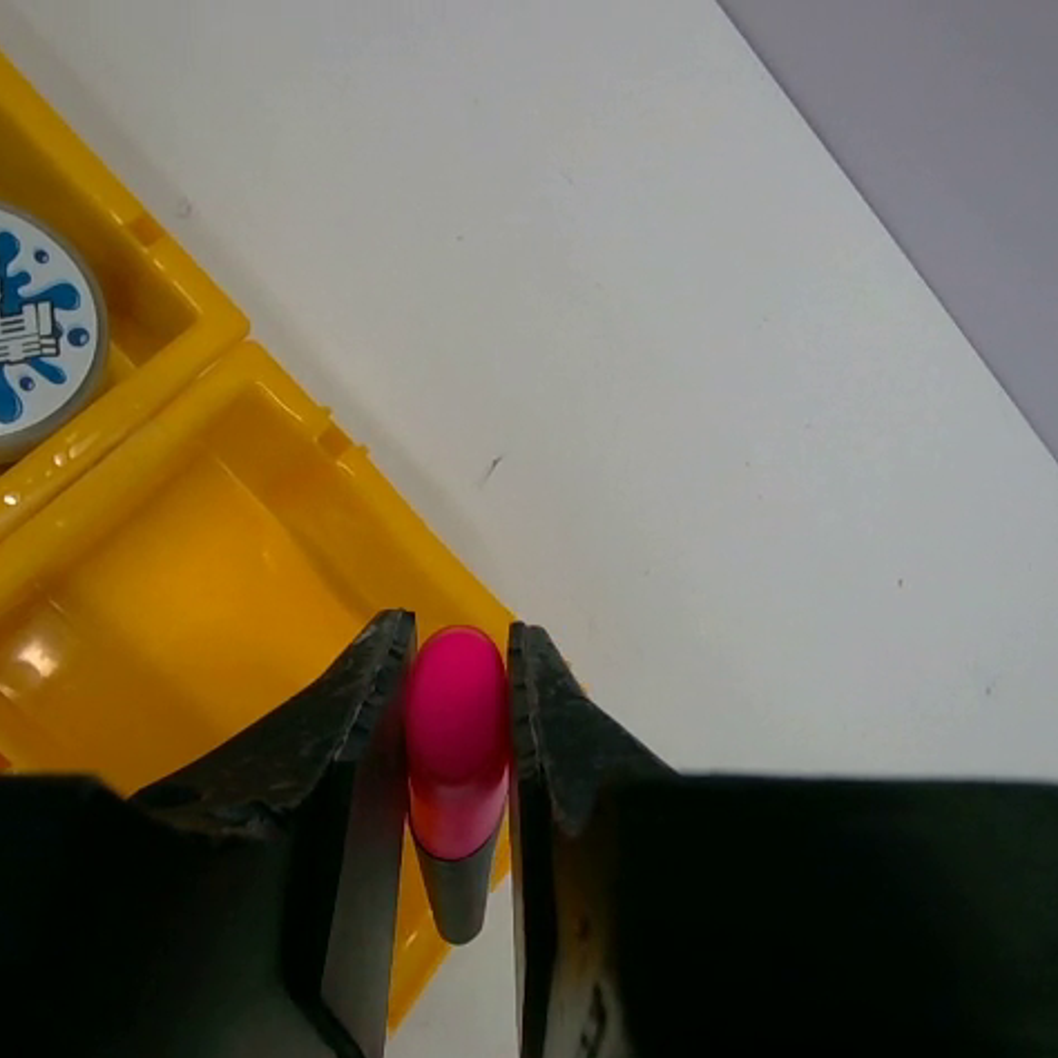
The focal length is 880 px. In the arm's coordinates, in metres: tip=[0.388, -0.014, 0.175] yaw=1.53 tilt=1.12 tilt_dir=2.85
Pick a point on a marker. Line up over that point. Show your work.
Marker: at (458, 719)
Where the gripper would land: (252, 666)
Error right in the picture ≈ -0.013 m (as if seen from straight overhead; perspective puts the point's pixel right of the landing spot)
Error up in the picture ≈ -0.013 m
Picture right, in the arm's axes = (cos(yaw), sin(yaw)) = (cos(1.53), sin(1.53)) = (0.041, 0.999)
Picture up, in the arm's axes = (-sin(yaw), cos(yaw)) = (-0.999, 0.041)
Move = error right · picture right + error up · picture up = -0.013 · (0.041, 0.999) + (-0.013) · (-0.999, 0.041) = (0.012, -0.014) m
Goal = tip + move = (0.388, -0.014) + (0.012, -0.014) = (0.400, -0.028) m
Distance to move = √(0.012² + (-0.014)²) = 0.018 m
Lined up to begin with (within 0.02 m)? 0.018 < 0.02, so yes
